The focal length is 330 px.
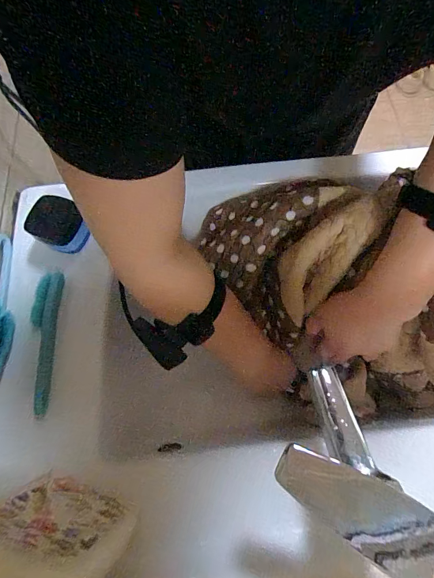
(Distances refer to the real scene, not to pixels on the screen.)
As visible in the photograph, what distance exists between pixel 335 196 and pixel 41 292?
39.0 cm

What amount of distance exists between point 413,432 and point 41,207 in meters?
0.567

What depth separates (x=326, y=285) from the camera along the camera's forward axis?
14.84 inches

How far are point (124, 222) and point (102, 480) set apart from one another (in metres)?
0.287

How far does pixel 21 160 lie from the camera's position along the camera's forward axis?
535 millimetres

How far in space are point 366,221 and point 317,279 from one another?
0.086m

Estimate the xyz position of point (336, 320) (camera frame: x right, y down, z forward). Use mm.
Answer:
(132, 34, 358)

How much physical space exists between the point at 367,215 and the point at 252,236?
135mm

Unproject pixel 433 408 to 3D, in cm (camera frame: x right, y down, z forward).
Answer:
(31.7, 17.3, 47.6)

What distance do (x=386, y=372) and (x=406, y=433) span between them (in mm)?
76

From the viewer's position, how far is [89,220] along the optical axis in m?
0.298

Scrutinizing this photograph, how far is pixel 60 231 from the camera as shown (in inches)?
17.54

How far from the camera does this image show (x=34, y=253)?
48.6cm

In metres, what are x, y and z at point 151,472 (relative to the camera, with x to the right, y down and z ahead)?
(-0.075, 0.213, 0.405)

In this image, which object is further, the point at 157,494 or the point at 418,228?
the point at 157,494

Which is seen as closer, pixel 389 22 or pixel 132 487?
pixel 389 22

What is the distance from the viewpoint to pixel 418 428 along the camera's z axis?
0.421 m

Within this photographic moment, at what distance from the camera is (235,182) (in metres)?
0.493

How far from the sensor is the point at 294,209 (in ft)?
1.291

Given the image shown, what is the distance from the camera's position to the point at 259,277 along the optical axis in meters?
0.426

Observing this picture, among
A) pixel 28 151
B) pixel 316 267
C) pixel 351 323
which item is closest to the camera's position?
pixel 351 323

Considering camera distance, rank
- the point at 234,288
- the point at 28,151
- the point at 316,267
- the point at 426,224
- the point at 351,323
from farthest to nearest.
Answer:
the point at 28,151 → the point at 234,288 → the point at 316,267 → the point at 351,323 → the point at 426,224
